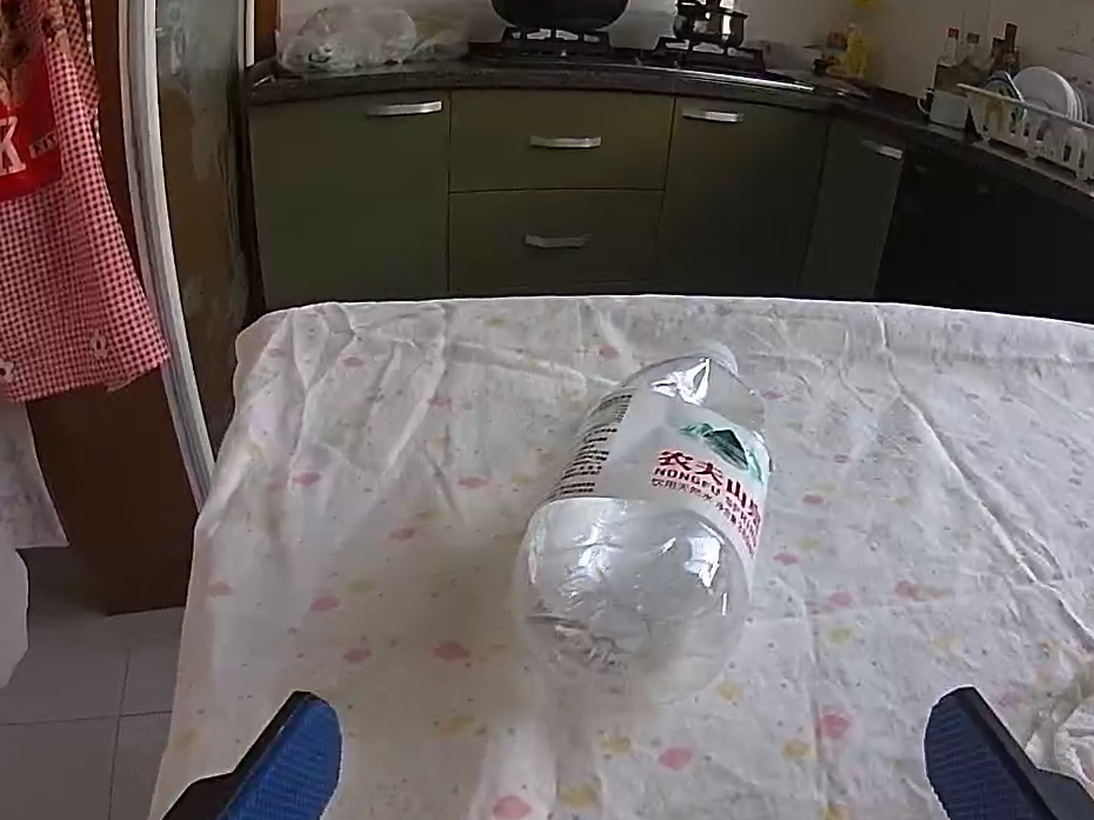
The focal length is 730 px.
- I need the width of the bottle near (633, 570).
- Maybe 6.0 centimeters.
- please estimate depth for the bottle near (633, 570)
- Roughly 19.1 centimeters from the viewpoint.
